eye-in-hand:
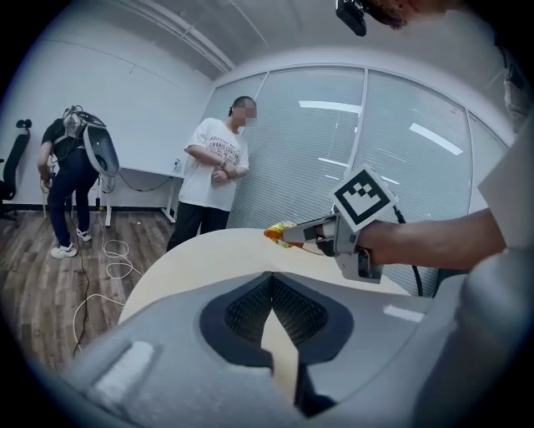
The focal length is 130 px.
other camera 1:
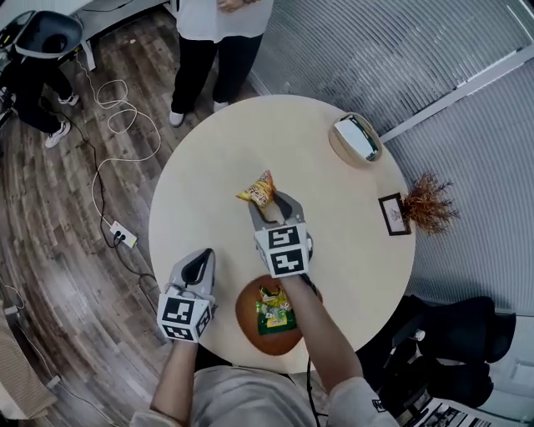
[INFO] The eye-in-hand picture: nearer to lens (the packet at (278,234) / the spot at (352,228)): spot at (352,228)
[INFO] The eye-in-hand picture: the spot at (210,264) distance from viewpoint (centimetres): 29.1
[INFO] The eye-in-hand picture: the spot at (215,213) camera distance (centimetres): 93.3
